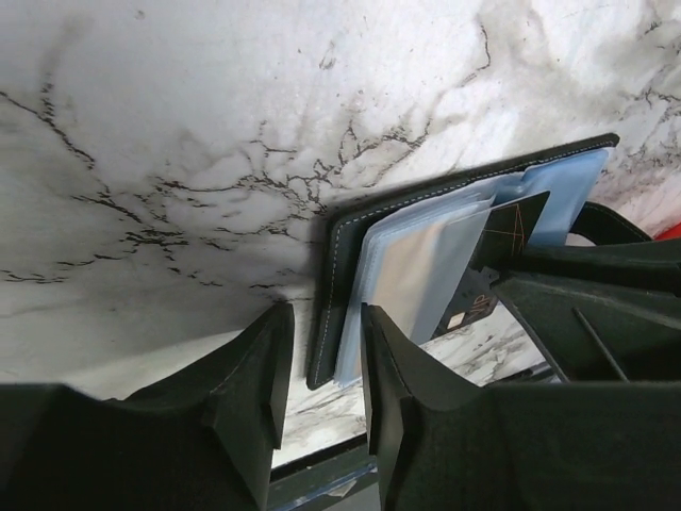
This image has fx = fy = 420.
[INFO] which farther the point at column 647, row 46 vs the marble worktop at column 160, row 128: The point at column 647, row 46
[INFO] the point at column 640, row 378 camera range: 18.6 centimeters
[INFO] camera range to the point at column 104, row 489: 4.1 centimeters
[INFO] the point at column 580, row 164 depth from viewpoint: 18.0 centimeters
